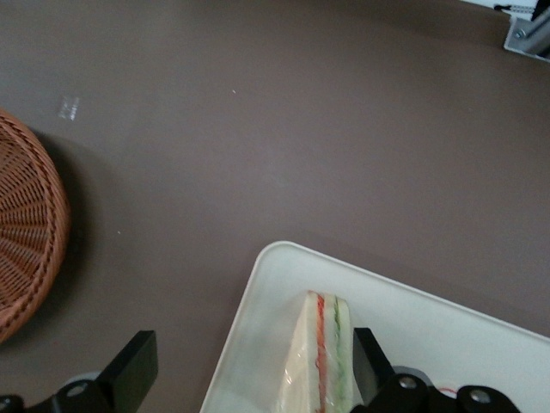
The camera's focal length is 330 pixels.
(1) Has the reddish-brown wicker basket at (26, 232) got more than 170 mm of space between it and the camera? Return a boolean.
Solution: true
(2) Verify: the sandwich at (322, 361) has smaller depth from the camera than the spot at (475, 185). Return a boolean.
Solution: true
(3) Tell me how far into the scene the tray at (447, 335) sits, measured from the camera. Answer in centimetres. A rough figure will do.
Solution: Around 37 cm.
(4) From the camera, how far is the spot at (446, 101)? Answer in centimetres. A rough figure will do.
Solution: I'd estimate 39 cm.
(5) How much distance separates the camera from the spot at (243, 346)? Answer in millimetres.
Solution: Somewhere near 386 mm.
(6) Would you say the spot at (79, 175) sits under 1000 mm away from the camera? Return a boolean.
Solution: true
